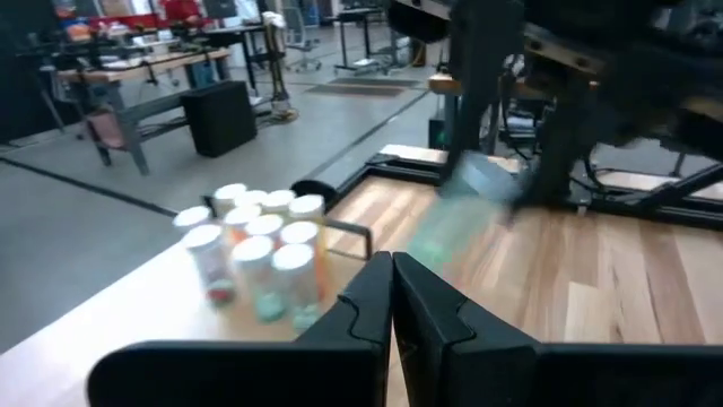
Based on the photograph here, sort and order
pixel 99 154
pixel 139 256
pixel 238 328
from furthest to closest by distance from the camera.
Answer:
1. pixel 99 154
2. pixel 139 256
3. pixel 238 328

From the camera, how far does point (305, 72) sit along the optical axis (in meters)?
5.727

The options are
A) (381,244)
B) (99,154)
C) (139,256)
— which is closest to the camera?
(381,244)

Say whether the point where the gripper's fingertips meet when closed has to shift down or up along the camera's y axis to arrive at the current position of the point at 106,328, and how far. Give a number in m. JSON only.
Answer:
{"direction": "down", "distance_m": 0.075}

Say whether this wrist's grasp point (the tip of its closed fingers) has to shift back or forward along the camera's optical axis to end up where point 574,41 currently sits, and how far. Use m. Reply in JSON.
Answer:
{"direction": "forward", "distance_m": 0.037}

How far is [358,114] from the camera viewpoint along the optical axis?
4.077 meters

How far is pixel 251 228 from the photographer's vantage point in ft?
0.890

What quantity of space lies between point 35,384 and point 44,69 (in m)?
4.745

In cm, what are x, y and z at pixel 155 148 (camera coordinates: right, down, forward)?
(-208.4, -57.6, 363.5)

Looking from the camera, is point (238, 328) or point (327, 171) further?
point (327, 171)

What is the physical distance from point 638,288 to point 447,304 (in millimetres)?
523

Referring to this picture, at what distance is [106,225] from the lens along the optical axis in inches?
94.90

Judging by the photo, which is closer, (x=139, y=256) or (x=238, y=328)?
(x=238, y=328)

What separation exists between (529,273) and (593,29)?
425 millimetres

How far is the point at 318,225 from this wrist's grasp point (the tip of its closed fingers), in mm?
182

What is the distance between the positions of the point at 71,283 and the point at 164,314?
7.042ft

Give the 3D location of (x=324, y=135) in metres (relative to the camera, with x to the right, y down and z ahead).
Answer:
(-0.383, -0.700, 3.603)

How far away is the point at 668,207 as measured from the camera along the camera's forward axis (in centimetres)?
57.8

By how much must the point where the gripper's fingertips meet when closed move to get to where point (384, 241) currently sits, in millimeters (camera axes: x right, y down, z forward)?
(24, 38, 488)

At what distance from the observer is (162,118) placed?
141.03 inches

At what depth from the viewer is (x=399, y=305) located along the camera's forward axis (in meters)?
0.088

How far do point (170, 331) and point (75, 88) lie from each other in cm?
395.7

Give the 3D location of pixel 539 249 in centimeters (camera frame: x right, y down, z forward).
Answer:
(26.5, 6.5, 54.9)

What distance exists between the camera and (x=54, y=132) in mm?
4084

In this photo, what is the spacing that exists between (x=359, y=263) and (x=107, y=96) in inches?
136.51

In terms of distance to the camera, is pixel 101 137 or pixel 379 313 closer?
pixel 379 313

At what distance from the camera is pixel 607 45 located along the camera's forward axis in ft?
0.460
